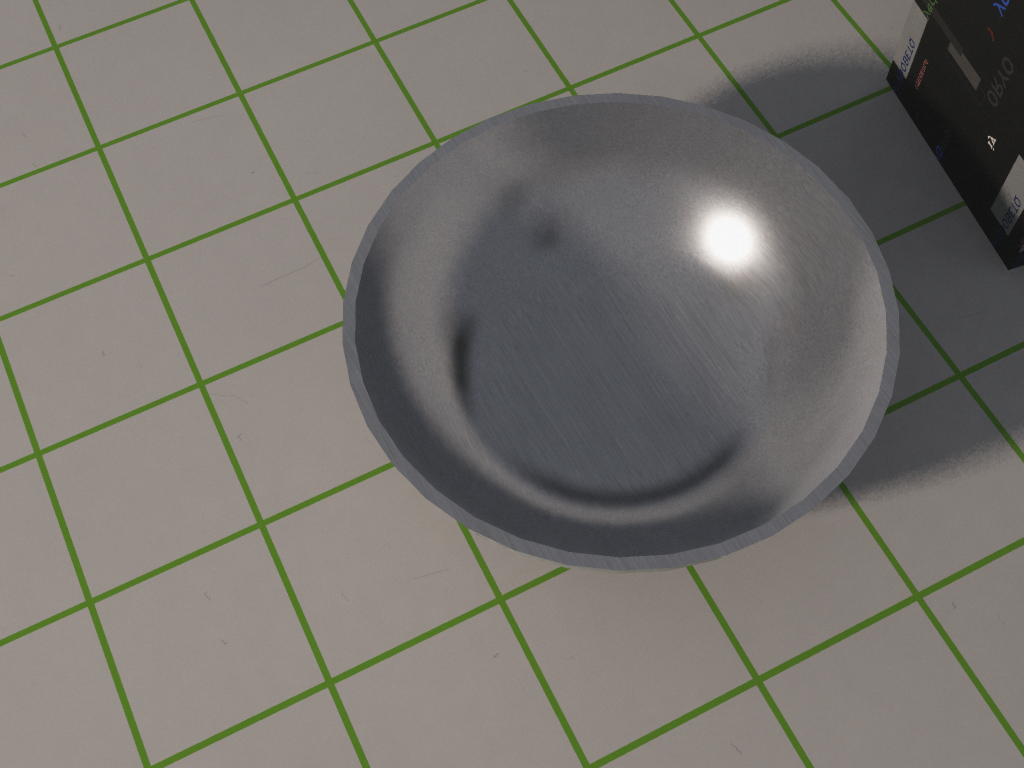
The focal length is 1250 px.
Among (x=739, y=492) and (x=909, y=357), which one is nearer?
(x=739, y=492)

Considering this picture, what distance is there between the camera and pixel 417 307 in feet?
1.067

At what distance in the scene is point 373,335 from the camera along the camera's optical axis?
0.307 metres

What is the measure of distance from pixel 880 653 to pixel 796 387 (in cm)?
6.8

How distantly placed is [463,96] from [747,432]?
0.141m

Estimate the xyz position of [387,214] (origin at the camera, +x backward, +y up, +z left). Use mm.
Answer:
(-312, 42, 31)

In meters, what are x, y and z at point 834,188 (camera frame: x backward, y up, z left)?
(-0.312, 0.049, -0.080)

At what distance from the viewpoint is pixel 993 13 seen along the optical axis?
12.57 inches

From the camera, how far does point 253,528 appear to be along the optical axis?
320mm

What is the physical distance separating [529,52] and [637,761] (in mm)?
219

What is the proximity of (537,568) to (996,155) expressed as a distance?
16.6 centimetres

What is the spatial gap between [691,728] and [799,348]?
0.328ft

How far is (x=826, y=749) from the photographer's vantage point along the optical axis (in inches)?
11.41

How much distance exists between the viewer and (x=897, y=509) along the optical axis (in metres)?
0.317

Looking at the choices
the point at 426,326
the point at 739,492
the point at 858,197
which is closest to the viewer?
the point at 739,492

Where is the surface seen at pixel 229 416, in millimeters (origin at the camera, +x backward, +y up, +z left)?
(-335, -9, 76)

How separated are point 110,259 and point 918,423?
22.9 centimetres

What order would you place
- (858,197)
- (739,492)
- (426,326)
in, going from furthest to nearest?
(858,197) → (426,326) → (739,492)

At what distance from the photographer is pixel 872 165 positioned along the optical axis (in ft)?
1.209

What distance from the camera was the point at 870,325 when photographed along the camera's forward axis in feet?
0.989

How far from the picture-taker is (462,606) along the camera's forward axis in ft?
1.012

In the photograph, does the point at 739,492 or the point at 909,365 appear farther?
the point at 909,365

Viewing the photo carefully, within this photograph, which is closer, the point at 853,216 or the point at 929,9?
the point at 853,216
